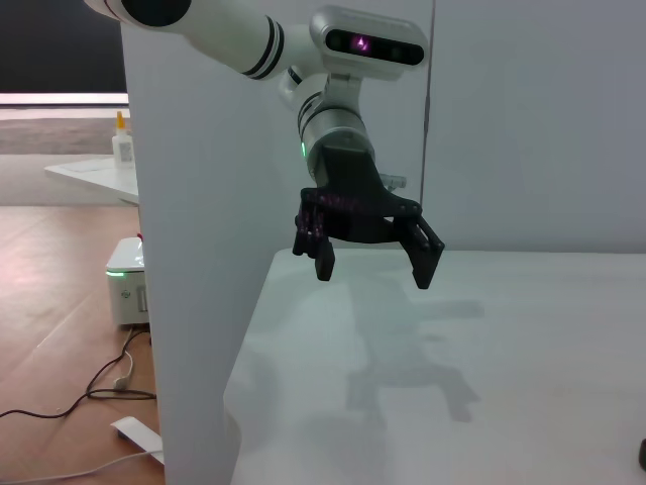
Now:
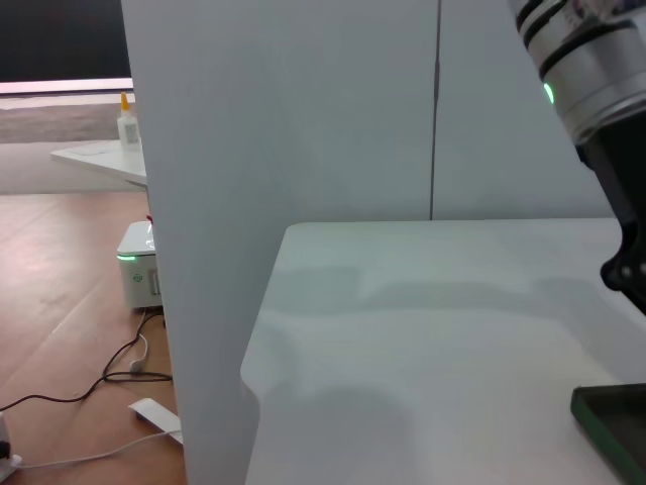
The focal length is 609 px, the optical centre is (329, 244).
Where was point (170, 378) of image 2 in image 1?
[153, 397]
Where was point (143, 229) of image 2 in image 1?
[133, 246]
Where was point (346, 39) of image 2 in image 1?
hidden
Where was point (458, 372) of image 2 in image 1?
[438, 404]
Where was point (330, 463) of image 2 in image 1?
out of view
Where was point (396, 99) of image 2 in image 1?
[386, 131]
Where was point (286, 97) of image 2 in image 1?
[279, 125]
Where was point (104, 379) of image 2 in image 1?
[87, 396]
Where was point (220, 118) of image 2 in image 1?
[214, 144]
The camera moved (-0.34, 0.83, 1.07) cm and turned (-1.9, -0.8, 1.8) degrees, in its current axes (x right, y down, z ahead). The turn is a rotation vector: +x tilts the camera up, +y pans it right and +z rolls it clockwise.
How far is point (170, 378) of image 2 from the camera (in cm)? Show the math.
Match in image 1: (153, 397)
Lens distortion: small
Corrected for the turn = (153, 397) rotated by (1.9, 0.8, -1.8) degrees = (168, 380)
Parallax in x = 168 - 170 = -2 px, too small to triangulate
Depth by eye ≈ 184.8 cm
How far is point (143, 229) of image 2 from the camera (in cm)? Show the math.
Match in image 1: (133, 246)
Lens distortion: small
Corrected for the turn = (133, 246) rotated by (1.9, 0.8, -1.8) degrees = (142, 232)
Parallax in y = 232 - 229 = 3 px, too small to triangulate
Depth by eye ≈ 248.2 cm
